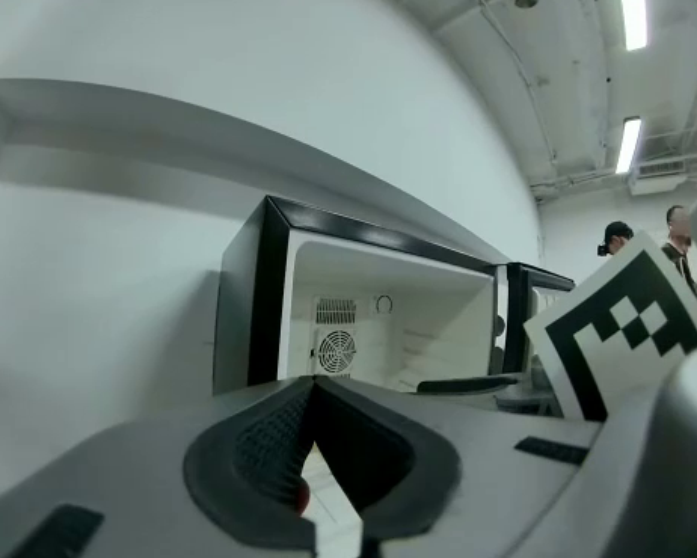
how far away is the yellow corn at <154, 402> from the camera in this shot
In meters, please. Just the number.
not visible

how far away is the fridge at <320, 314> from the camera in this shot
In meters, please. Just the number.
0.400

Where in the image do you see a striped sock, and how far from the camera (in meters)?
no striped sock in view

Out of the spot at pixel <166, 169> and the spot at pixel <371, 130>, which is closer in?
spot at pixel <166, 169>

